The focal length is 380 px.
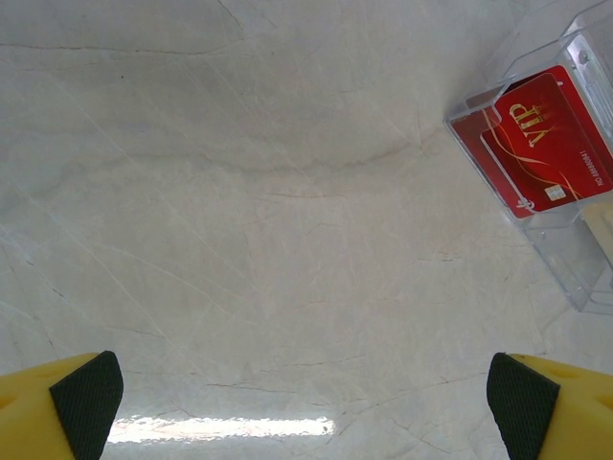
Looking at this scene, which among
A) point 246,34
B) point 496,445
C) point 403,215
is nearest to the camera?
point 246,34

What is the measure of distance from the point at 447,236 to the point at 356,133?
0.09 m

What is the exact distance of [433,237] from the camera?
23.0 centimetres

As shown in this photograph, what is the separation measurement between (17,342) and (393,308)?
18.3 centimetres

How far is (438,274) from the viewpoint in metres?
0.23

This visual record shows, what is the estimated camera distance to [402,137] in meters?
0.22

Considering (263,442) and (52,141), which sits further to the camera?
(263,442)

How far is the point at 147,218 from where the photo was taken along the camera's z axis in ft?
0.54

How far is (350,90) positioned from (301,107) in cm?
3.1

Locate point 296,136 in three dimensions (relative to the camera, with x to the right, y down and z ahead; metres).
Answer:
(-0.002, -0.048, 0.190)

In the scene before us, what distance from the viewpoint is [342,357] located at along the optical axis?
0.690 feet

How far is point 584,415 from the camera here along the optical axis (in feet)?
0.21

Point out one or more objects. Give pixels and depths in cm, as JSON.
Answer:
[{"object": "red card", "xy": [541, 144], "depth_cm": 21.3}]

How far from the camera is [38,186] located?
5.85 inches

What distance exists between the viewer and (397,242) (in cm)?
22.0

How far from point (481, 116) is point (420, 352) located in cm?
14.5

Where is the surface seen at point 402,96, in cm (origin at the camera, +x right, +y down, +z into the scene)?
(5.8, -7.7, 21.4)

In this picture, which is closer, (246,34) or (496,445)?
(246,34)
